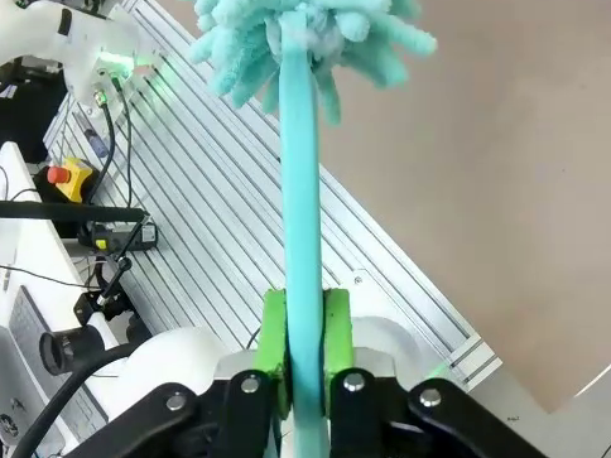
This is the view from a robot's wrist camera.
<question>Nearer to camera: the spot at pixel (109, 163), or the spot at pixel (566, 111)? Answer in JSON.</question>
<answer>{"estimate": "spot at pixel (566, 111)"}</answer>
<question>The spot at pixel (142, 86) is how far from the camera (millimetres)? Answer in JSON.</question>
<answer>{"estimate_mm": 868}</answer>
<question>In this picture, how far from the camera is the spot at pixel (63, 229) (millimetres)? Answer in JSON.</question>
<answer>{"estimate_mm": 923}</answer>
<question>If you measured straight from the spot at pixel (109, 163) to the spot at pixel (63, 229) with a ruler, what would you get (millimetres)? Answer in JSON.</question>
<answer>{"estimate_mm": 190}</answer>
